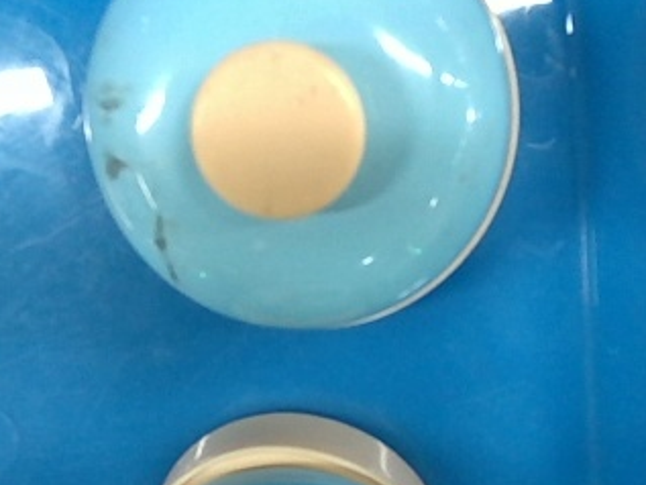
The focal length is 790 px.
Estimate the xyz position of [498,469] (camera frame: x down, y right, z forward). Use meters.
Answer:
(0.041, 0.031, 0.137)

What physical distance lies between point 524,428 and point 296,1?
0.269 ft

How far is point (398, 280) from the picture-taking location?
105 mm

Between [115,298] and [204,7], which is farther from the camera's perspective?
[115,298]

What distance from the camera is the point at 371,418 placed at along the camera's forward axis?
13.8cm

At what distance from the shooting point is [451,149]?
99mm

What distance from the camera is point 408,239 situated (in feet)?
0.334

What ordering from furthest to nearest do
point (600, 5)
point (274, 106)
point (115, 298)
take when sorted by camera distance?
point (115, 298), point (600, 5), point (274, 106)

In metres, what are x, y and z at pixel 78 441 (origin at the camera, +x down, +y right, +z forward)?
(0.037, -0.045, 0.144)

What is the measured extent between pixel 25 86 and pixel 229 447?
6.9cm

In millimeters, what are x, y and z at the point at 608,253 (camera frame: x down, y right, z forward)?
(2, 46, 126)

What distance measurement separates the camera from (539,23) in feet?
0.409

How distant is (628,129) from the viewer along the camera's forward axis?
4.55 inches

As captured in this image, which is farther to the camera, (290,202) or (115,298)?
(115,298)

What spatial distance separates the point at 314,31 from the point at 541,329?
66 mm

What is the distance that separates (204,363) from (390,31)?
0.230 feet

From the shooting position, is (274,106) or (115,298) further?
(115,298)

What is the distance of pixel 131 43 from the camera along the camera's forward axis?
10.1cm

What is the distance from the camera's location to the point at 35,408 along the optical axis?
5.65 inches

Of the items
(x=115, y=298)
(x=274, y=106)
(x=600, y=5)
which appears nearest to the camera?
(x=274, y=106)

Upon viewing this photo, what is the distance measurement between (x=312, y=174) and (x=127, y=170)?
1.05 inches

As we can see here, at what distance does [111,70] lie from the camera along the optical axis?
10.3cm

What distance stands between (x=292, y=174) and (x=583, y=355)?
0.068 m
